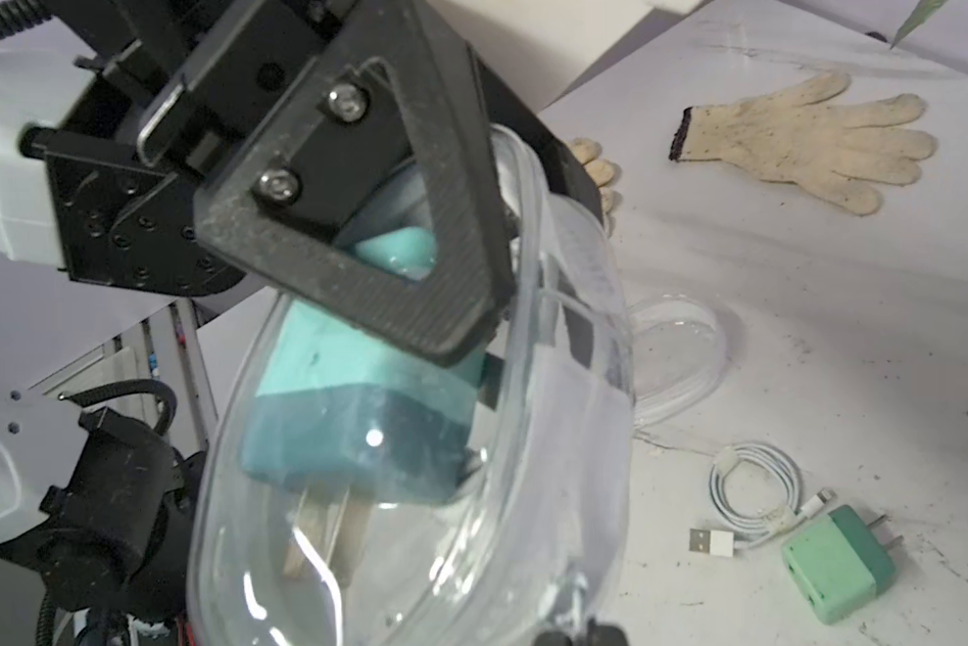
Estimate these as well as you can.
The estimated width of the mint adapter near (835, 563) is 5.0cm.
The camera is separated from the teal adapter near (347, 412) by 11.7cm.
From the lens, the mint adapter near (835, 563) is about 36.8cm away.
